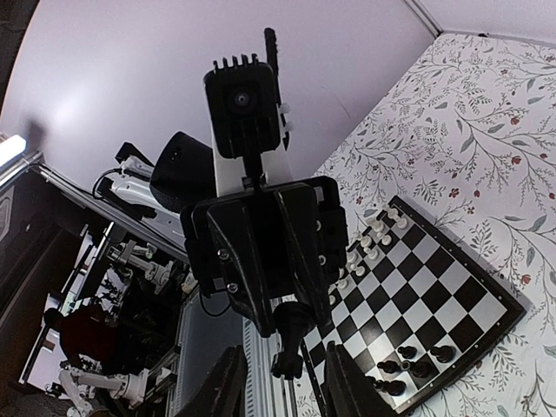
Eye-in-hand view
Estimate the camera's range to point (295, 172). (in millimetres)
The depth is 850 millimetres.
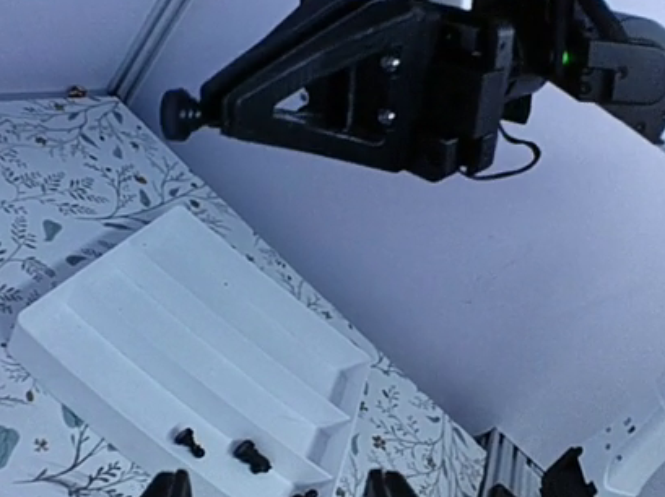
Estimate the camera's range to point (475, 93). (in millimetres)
The depth is 199 millimetres.
